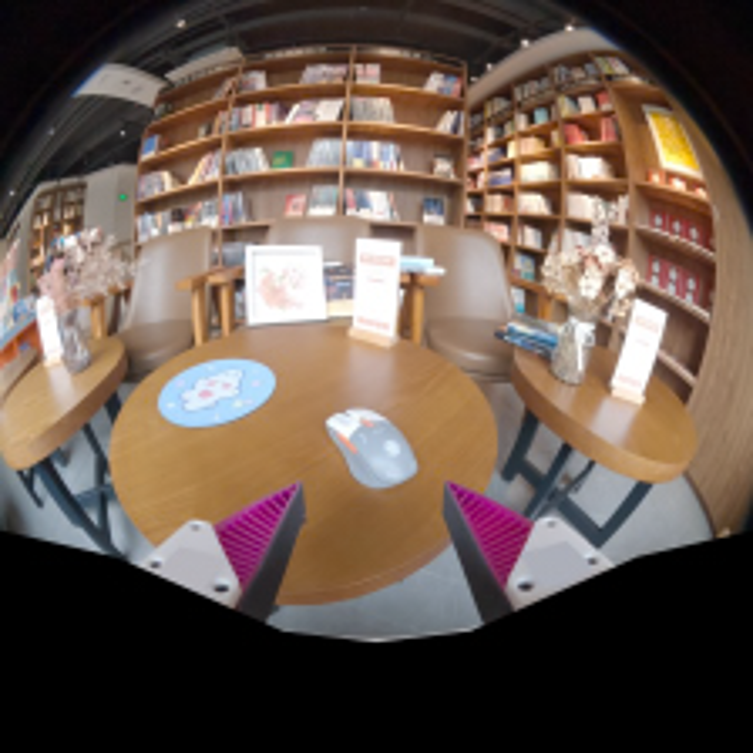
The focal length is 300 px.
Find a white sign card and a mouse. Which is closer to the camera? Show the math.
White sign card: pixel (626, 384), depth ≈ 46.7 cm
Mouse: pixel (374, 452), depth ≈ 28.7 cm
Depths: 28.7 < 46.7
Closer to the camera: mouse
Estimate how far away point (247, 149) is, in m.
1.416
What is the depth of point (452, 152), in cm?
175.9
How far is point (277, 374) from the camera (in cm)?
47.4
